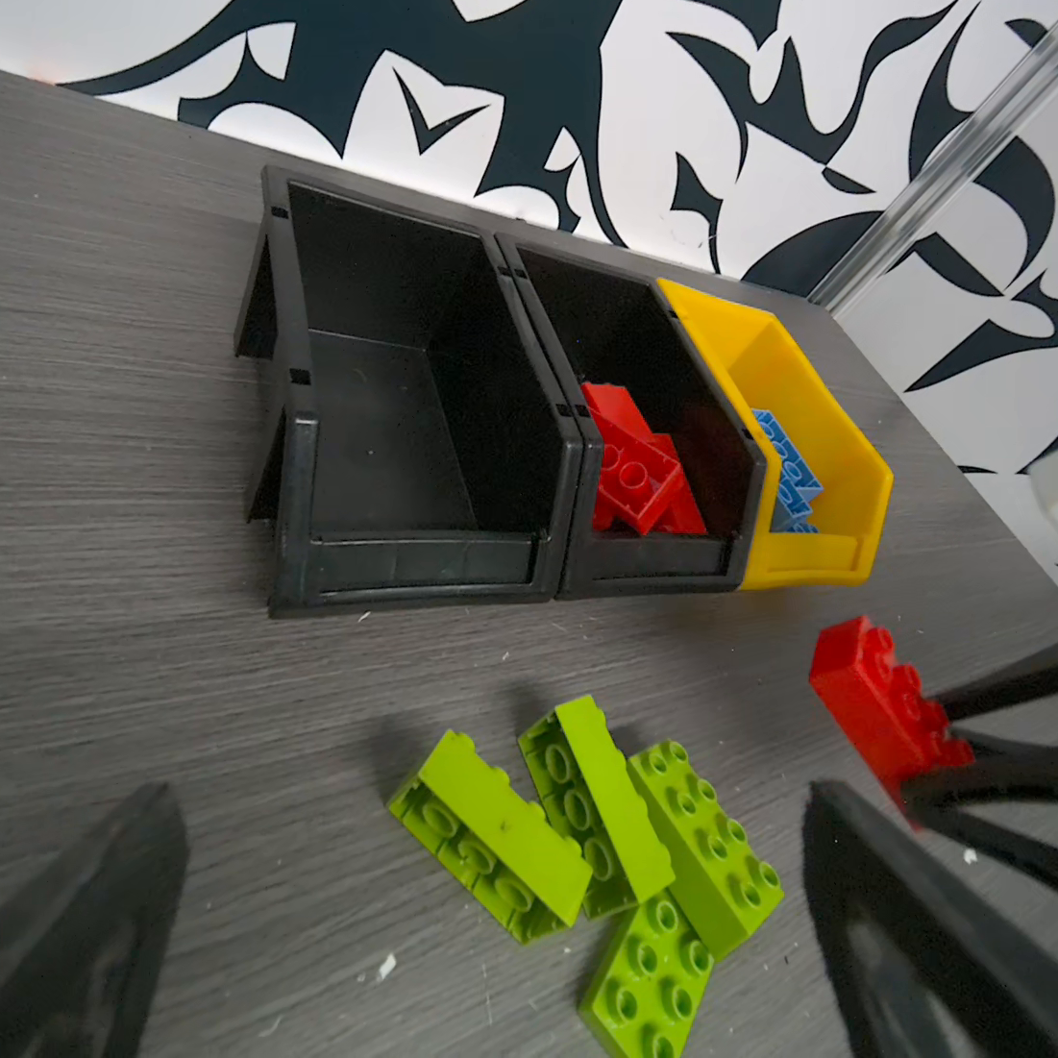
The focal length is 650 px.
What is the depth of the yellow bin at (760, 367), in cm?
42.8
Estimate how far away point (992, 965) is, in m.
0.066
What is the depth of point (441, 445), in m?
0.348
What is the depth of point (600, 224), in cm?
66.0
